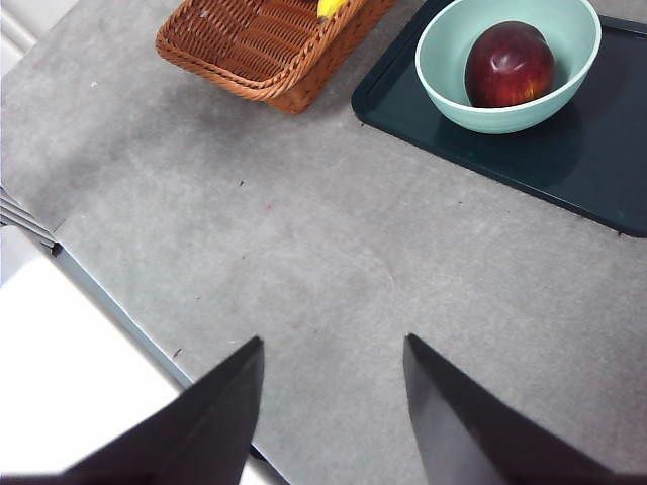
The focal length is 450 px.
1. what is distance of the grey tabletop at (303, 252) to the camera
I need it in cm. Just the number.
37
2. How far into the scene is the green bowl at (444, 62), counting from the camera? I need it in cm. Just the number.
36
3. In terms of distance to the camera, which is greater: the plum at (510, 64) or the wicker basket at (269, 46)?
wicker basket
